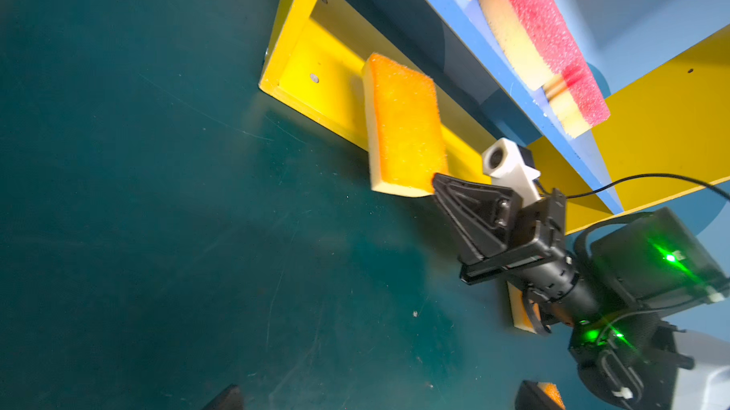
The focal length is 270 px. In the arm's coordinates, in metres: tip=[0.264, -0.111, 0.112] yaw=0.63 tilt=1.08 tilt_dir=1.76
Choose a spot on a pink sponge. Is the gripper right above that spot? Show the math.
Pink sponge: pixel (523, 16)
Where the gripper would land: (272, 388)
Offset right in the image ≈ 0.098 m
Offset up in the image ≈ 0.241 m
Image right, in the arm's axes = (cos(yaw), sin(yaw)) = (cos(0.63), sin(0.63)) = (0.808, 0.589)
Image up, in the arm's axes = (-sin(yaw), cos(yaw)) = (-0.589, 0.808)
Move = offset right × image right + offset up × image up = 0.098 × (0.808, 0.589) + 0.241 × (-0.589, 0.808) = (-0.063, 0.252) m
New position = tip + move = (0.264, -0.111) + (-0.063, 0.252) = (0.201, 0.141) m
Distance to move = √((-0.063)² + 0.252²) = 0.260 m
Lined up (within 0.02 m)? 0.260 ≥ 0.02, so no
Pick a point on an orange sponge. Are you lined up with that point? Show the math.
Orange sponge: pixel (408, 155)
Where the gripper would land: (272, 388)
Offset right in the image ≈ 0.060 m
Offset up in the image ≈ 0.158 m
Image right, in the arm's axes = (cos(yaw), sin(yaw)) = (cos(0.63), sin(0.63)) = (0.808, 0.589)
Image up, in the arm's axes = (-sin(yaw), cos(yaw)) = (-0.589, 0.808)
Move = offset right × image right + offset up × image up = 0.060 × (0.808, 0.589) + 0.158 × (-0.589, 0.808) = (-0.045, 0.163) m
New position = tip + move = (0.264, -0.111) + (-0.045, 0.163) = (0.219, 0.052) m
Distance to move = √((-0.045)² + 0.163²) = 0.169 m
Lined up (within 0.02 m)? 0.169 ≥ 0.02, so no
